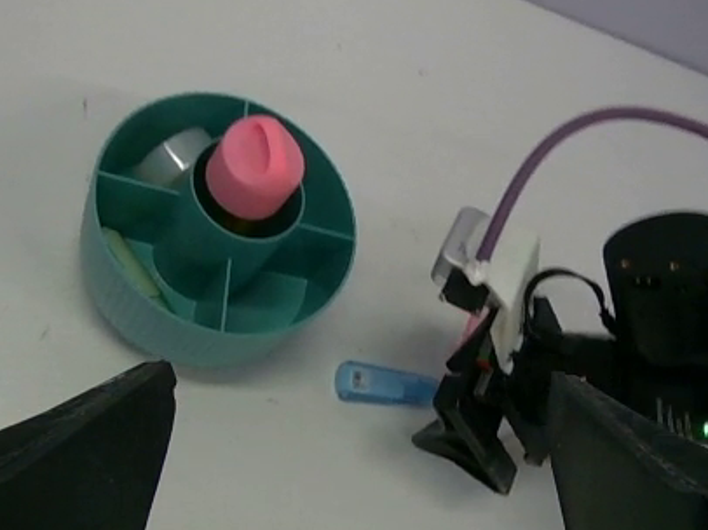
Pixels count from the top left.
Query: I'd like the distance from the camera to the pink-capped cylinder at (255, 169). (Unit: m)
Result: 0.328
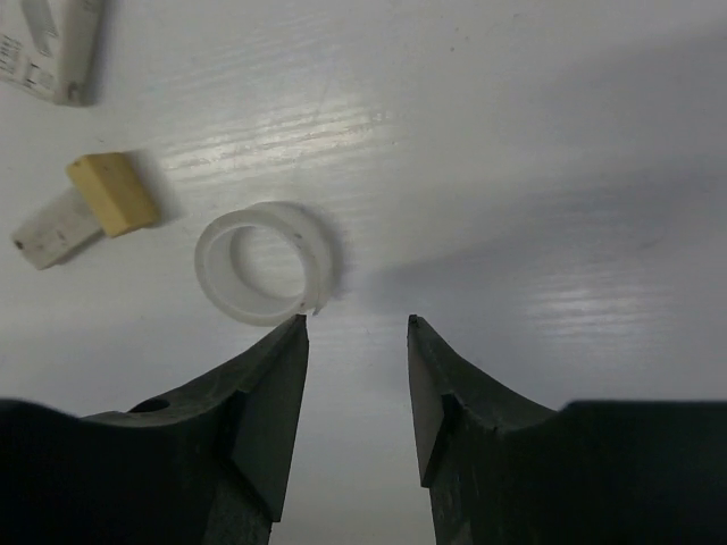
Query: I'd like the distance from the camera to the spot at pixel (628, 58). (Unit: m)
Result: 0.148
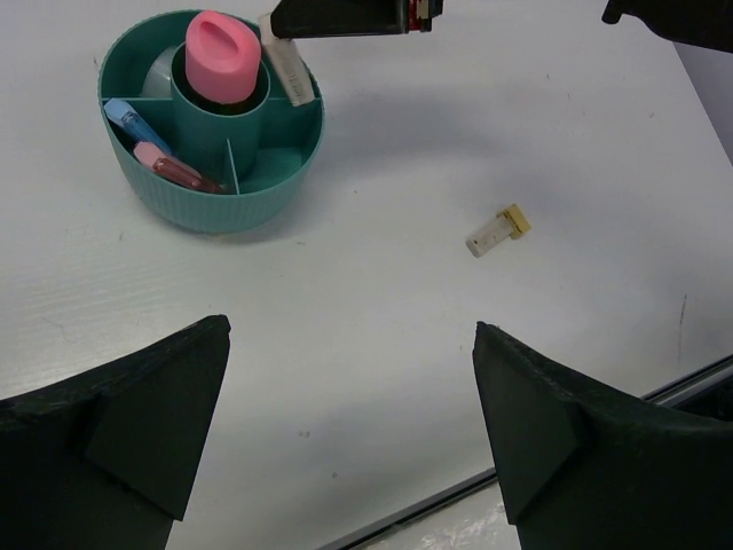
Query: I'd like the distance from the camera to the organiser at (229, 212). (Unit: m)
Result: 0.311
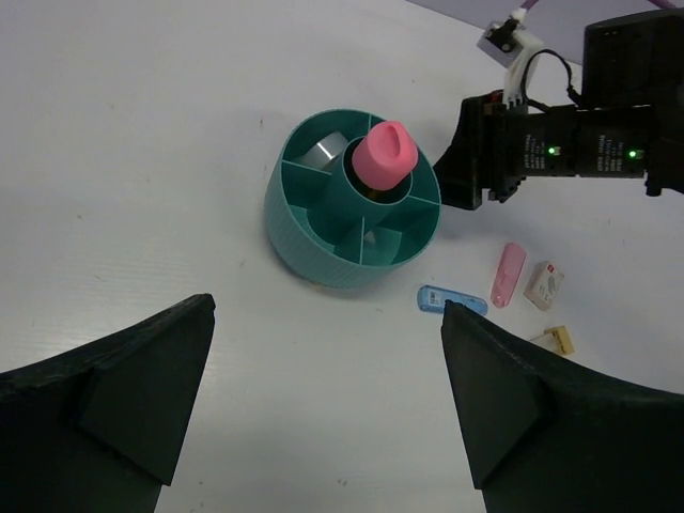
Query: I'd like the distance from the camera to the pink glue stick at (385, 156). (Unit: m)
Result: 0.298
